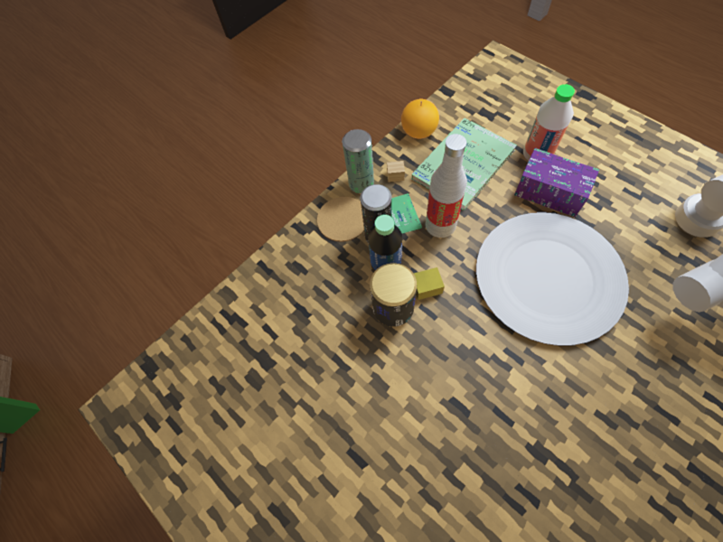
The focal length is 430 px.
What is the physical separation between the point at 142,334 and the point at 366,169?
128.9 cm

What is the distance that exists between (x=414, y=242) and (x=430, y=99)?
1.238 ft

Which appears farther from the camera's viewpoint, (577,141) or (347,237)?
(577,141)

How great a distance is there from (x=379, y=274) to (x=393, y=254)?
0.198 feet

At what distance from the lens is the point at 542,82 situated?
3.234ft

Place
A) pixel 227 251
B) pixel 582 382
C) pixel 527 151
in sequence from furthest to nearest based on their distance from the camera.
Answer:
pixel 227 251
pixel 527 151
pixel 582 382

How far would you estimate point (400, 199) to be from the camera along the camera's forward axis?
87.4cm

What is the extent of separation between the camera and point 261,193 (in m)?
1.923

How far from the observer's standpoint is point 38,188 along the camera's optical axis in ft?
6.647

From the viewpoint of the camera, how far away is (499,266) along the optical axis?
787mm

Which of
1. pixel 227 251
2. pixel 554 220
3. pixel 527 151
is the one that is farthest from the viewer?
pixel 227 251

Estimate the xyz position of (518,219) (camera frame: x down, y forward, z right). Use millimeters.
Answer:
(-97, 820, 299)

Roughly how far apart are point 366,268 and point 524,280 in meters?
0.288

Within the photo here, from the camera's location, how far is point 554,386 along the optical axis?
698 millimetres

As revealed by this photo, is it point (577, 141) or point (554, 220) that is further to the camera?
point (577, 141)

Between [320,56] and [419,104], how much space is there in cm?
165.0

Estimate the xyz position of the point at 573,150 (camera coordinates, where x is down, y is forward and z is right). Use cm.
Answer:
(-25.2, 89.8, 44.3)

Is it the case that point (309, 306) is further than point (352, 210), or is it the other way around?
point (352, 210)

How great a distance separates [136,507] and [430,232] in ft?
4.420

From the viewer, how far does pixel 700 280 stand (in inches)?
24.30

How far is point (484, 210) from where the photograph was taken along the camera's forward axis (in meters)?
0.849

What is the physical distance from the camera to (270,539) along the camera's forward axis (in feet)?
2.074

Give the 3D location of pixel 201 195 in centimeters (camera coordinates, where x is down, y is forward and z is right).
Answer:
(-34.1, 194.2, -72.1)
